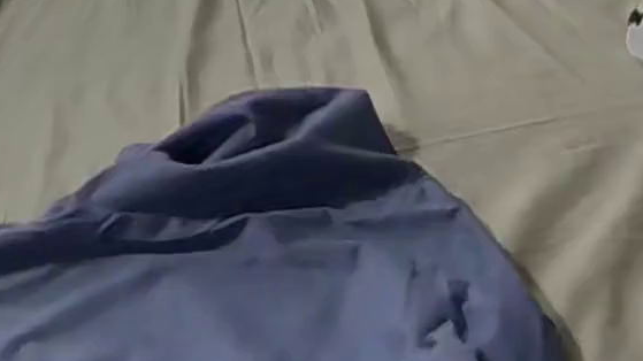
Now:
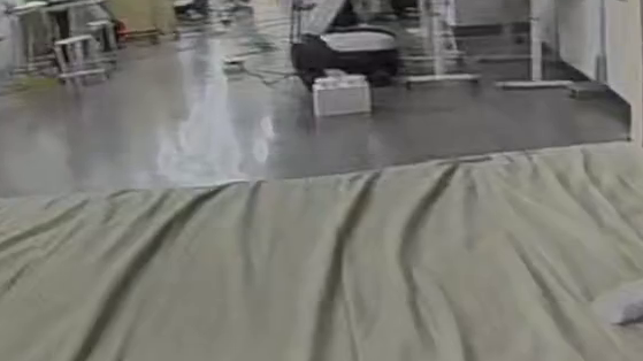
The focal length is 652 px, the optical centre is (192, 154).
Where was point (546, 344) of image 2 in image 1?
[467, 8]
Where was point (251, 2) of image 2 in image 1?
out of view
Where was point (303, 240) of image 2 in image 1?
out of view
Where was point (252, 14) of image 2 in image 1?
out of view
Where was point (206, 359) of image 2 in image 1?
[77, 57]
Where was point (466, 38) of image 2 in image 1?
out of view
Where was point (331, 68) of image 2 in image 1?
out of view
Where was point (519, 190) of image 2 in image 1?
out of view
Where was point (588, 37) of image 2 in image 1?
out of view
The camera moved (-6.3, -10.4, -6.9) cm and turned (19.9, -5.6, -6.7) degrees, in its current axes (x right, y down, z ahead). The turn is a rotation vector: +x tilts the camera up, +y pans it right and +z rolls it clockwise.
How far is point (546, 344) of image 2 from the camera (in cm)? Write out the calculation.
In image 1: (467, 8)
Lens distortion: too large to triangulate
Depth by eye ≈ 57.7 cm
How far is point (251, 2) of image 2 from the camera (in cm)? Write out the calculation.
In image 1: out of view, so can't triangulate
Depth by eye ≈ 680.3 cm
